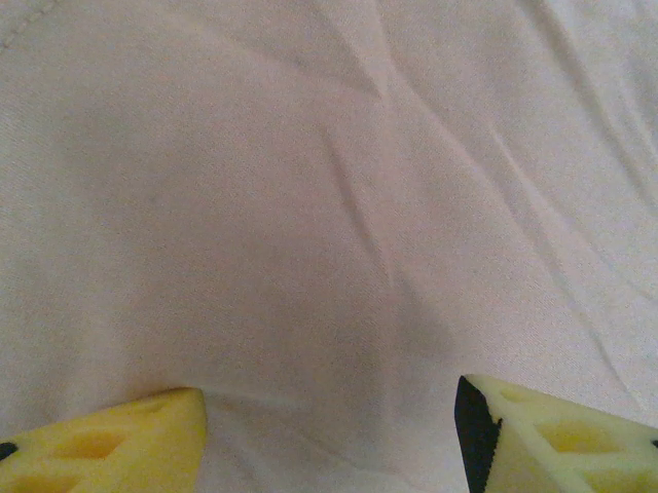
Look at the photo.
Query: does the spot at (130, 21) exceed 4.2cm in distance from the camera
Reply YES or NO.
Result: YES
Query: Measure the spot at (34, 213) to the spot at (322, 214), straight line. (Unit: cm)
Result: ~5.9cm
Query: I need to know which is nearer the camera, the spot at (382, 466) or the spot at (34, 213).
Result: the spot at (34, 213)
Query: Depth estimate for the spot at (551, 125), please. (Unit: cm)
Result: ~10.3cm
Query: Is the spot at (523, 130) nearer than 20cm to the camera or not? Reply YES or NO.
Result: YES
Query: I want to know how far the spot at (636, 359) is from the camera. (Unit: cm)
Result: ~12.8cm
Query: what's the real distance the spot at (130, 21) to the spot at (636, 359)
(Unit: cm)
Result: ~16.6cm
